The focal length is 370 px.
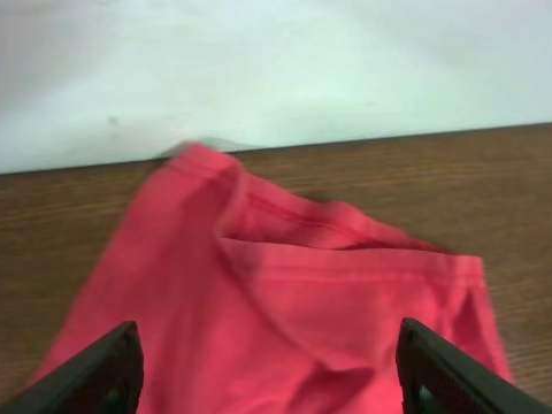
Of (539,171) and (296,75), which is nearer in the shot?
(296,75)

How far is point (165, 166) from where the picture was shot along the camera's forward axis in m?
0.186

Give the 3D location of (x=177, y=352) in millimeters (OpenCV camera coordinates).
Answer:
(-41, 60, 154)

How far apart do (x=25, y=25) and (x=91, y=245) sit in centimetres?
9.4

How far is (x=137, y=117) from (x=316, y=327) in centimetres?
11.8

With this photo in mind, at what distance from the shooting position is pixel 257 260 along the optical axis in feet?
0.513

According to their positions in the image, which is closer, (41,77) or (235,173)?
(41,77)

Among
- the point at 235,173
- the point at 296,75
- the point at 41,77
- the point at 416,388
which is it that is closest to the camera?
the point at 416,388

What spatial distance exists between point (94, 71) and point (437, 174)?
0.571 ft

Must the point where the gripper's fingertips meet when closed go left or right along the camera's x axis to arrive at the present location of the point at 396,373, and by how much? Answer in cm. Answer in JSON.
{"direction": "right", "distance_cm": 5.0}

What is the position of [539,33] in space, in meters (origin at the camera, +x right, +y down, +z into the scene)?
(0.114, -0.075, 0.160)

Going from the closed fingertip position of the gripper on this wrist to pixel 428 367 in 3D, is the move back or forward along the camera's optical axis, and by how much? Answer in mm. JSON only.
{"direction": "back", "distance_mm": 18}

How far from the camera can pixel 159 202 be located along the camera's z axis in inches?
7.03

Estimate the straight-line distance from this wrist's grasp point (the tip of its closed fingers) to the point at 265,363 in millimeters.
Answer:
66

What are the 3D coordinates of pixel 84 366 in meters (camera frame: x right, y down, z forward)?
(-0.036, 0.030, 0.069)

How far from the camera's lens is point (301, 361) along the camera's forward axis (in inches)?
6.09

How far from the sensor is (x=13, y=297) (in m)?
0.159

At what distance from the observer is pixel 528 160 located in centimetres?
21.8

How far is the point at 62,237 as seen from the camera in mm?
171

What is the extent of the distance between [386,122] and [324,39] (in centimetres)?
7.3

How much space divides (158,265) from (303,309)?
0.068 metres

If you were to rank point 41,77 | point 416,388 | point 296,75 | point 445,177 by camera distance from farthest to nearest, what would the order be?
point 445,177, point 296,75, point 41,77, point 416,388

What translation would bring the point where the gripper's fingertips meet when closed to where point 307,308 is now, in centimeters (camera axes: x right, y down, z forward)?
(1.5, 0.9, 6.1)

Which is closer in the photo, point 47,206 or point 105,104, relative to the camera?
point 105,104

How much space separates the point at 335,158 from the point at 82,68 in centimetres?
12.6

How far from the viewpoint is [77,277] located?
16.5 cm

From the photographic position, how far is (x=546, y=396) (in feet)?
0.558
